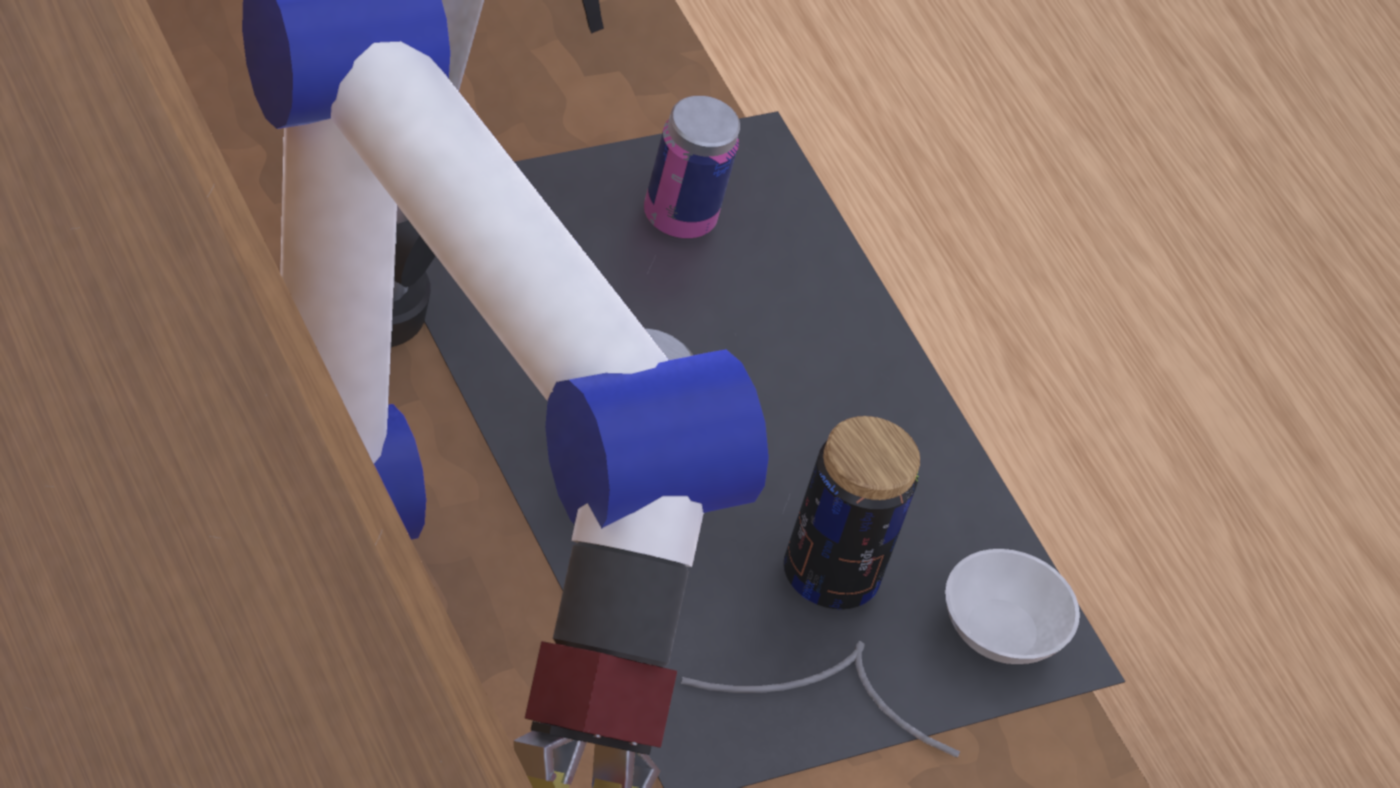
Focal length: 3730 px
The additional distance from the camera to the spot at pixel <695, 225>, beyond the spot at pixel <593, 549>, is 69 cm.
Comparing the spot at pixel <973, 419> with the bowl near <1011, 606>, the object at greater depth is the spot at pixel <973, 419>.
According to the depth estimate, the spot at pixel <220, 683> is 230 cm from the camera.
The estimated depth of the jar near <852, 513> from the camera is 266 cm.
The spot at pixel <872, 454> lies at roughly 266 cm from the camera.
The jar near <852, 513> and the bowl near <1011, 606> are 19 cm apart.
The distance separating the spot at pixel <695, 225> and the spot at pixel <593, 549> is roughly 73 cm.
